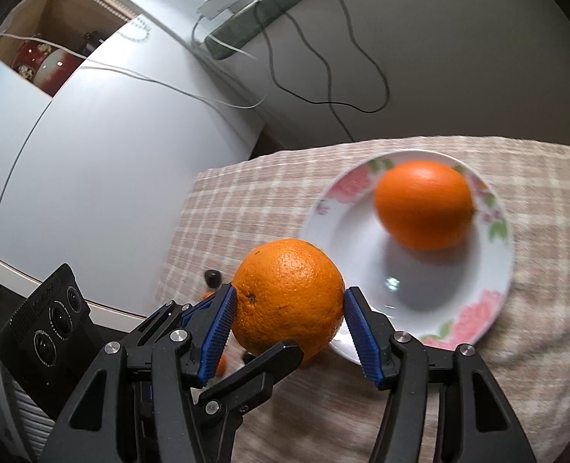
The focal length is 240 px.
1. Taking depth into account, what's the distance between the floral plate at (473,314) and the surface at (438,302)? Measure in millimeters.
~33 mm
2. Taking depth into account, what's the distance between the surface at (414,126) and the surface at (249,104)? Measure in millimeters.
~457 mm
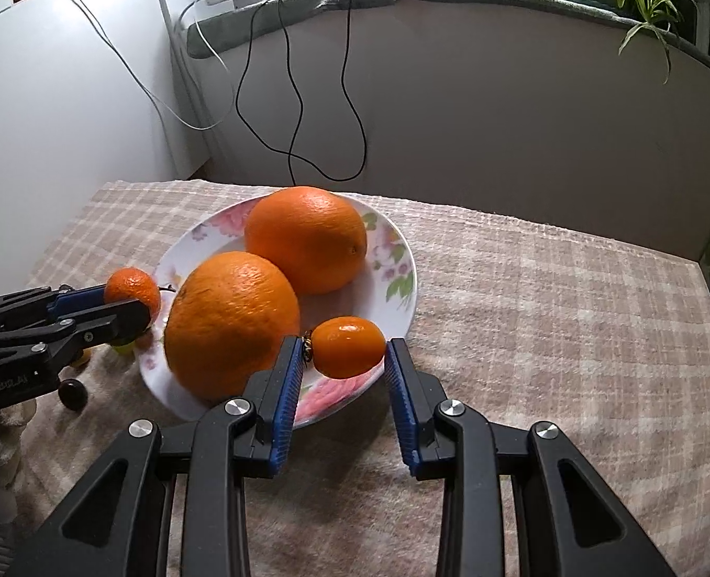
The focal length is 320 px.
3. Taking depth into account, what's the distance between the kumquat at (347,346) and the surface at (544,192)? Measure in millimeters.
~531 mm
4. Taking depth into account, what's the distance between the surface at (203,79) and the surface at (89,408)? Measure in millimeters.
~620 mm
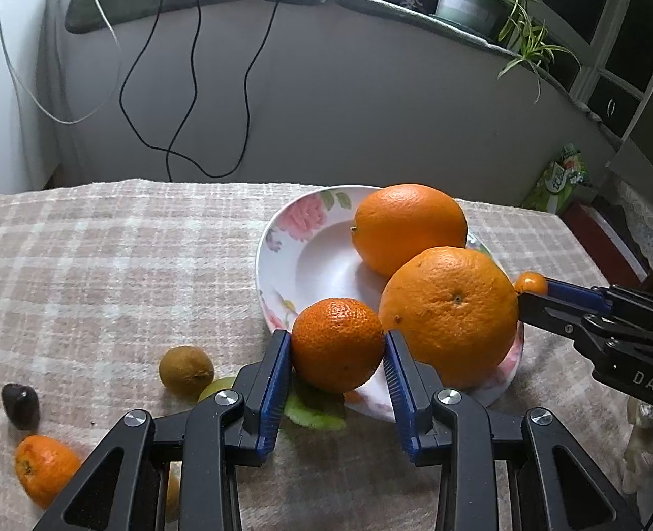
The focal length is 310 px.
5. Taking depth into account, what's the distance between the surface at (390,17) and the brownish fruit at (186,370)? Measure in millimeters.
~540 mm
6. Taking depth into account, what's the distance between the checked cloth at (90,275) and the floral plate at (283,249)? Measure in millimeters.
~135 mm
